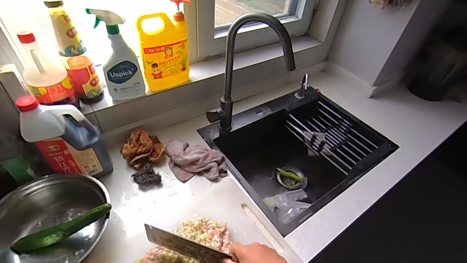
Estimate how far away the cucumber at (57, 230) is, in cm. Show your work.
Endpoints: (12, 250), (110, 209)
Physical span ~ 23.7 cm
Apparent span = sqrt((110 - 12)**2 + (250 - 209)**2) = 106 px
Focal length ~ 240 px
Depth = focal length * physical span / apparent span = 240 * 23.7 / 106 = 53.7 cm
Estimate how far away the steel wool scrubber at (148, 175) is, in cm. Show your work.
Endpoints: (143, 164), (160, 185)
Physical span ~ 7.5 cm
Apparent span = sqrt((160 - 143)**2 + (185 - 164)**2) = 27 px
Depth = focal length * physical span / apparent span = 240 * 7.5 / 27 = 66.7 cm
